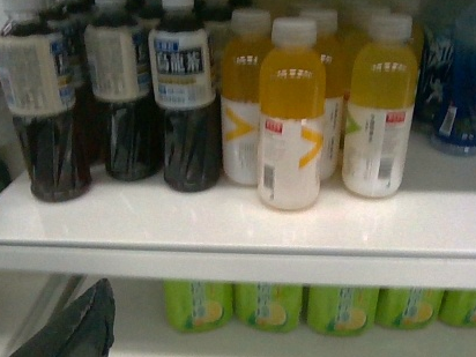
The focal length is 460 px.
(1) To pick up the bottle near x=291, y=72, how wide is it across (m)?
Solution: Somewhere near 0.058m.
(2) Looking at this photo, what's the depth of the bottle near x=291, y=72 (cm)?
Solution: Roughly 41.2cm from the viewpoint.
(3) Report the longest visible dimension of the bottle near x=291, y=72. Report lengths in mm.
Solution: Roughly 182mm at its longest.
